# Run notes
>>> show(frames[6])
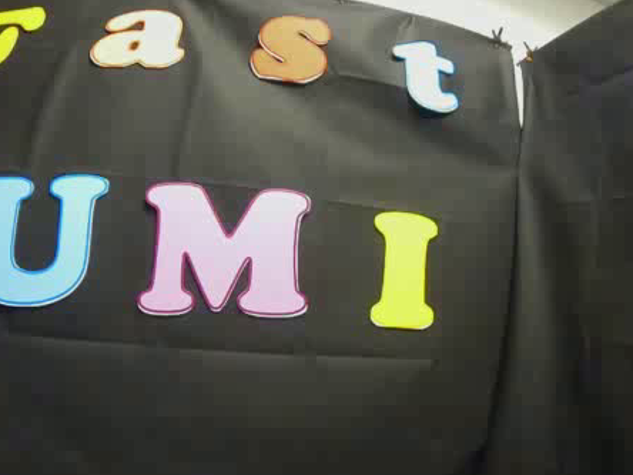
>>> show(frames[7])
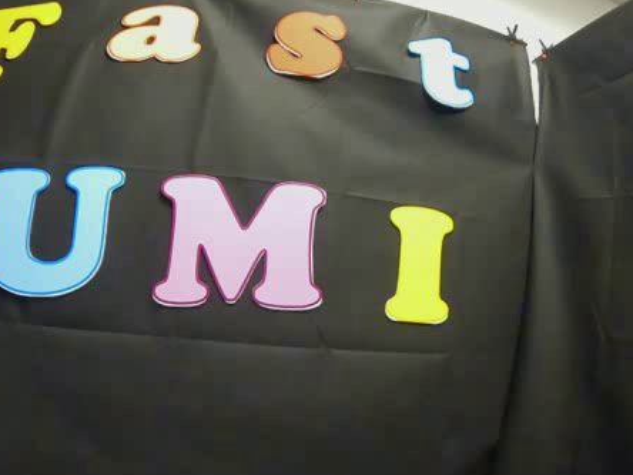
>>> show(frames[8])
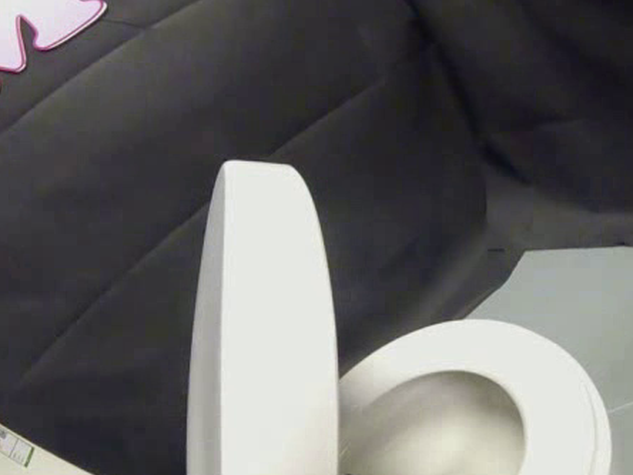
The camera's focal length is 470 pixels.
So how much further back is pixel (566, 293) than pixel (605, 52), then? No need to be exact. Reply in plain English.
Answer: 6 in behind.
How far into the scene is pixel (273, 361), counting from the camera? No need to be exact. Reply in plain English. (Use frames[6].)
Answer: 37 in from the camera.
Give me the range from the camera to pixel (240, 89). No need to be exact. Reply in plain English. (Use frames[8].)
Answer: Looks like 32 in.
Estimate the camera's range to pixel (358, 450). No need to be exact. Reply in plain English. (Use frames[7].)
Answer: Estimated at 37 in.
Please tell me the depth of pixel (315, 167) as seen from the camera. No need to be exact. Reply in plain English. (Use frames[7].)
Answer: 43 in from the camera.
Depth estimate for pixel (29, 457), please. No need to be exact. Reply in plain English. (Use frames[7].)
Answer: The depth is 29 in.
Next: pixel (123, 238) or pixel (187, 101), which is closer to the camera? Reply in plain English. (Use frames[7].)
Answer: Pixel (123, 238), it seems.
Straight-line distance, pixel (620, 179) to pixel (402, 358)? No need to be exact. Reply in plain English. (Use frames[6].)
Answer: About 29 in, straight-line.
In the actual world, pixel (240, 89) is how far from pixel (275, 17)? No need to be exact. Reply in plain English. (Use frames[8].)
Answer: ~7 in
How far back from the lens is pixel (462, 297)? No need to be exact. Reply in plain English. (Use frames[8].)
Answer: That's 41 in.
